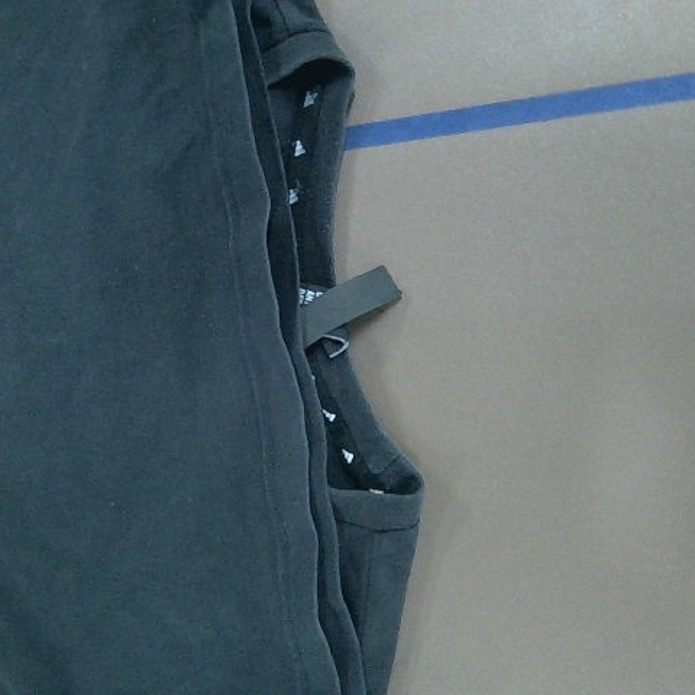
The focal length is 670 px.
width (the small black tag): 1.7 cm
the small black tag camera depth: 27.9 cm
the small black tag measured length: 4.3 cm
